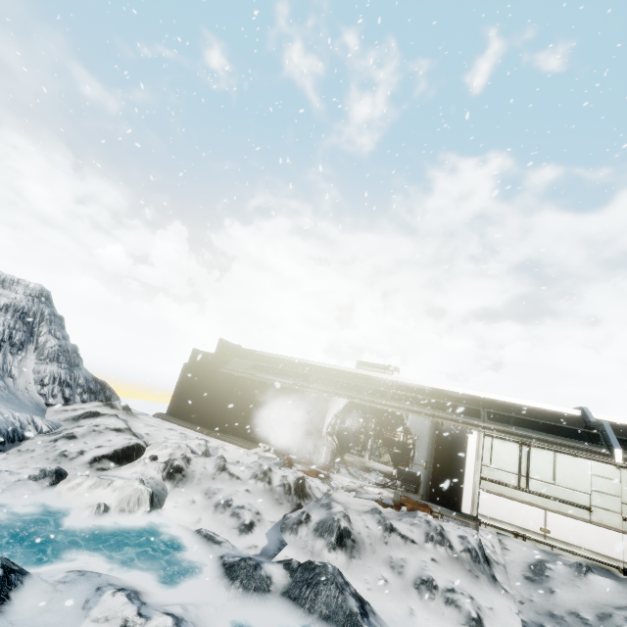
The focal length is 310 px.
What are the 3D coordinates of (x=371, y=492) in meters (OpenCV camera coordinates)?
(1.91, 5.85, 10.27)

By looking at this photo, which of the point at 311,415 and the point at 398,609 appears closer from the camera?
the point at 398,609

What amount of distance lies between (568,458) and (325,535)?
8228 mm

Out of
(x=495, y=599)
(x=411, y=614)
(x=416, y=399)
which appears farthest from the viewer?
(x=416, y=399)

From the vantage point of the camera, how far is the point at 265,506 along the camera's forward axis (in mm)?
8312

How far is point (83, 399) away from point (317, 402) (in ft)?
35.1

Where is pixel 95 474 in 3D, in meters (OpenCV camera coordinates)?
(-5.76, 4.26, 8.29)

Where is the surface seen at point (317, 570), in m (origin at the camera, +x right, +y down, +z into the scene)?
(0.08, 4.82, 5.87)

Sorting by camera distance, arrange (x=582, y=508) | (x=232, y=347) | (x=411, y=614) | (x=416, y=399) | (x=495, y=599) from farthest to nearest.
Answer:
(x=232, y=347) > (x=416, y=399) > (x=582, y=508) > (x=495, y=599) > (x=411, y=614)

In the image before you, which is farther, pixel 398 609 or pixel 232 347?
pixel 232 347

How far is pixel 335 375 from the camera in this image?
16.1 m

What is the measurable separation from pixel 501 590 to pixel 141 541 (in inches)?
316

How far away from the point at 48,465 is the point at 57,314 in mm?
10335

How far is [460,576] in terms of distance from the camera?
6.97m

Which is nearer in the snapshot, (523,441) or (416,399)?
(523,441)

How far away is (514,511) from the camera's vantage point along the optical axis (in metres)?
9.95

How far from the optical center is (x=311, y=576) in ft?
19.1

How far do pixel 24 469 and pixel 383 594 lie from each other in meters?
8.84

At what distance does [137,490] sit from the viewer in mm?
7418

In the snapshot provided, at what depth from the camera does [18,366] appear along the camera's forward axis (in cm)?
1281

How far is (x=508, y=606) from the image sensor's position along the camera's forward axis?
6.62 meters

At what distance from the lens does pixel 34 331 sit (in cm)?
1417

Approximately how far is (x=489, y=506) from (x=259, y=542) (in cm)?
773
